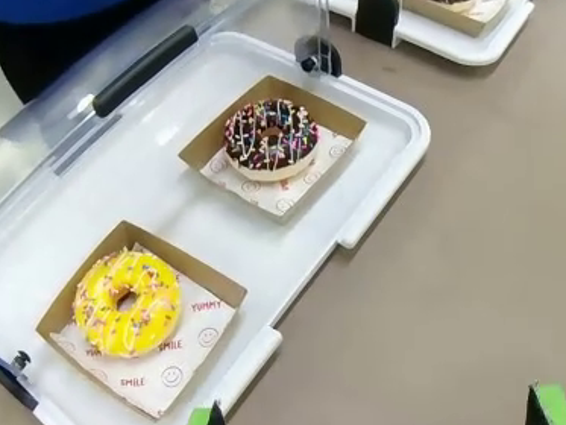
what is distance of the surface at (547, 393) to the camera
11.8 cm
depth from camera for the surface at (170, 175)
55.4 cm
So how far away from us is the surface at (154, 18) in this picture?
41.5 cm
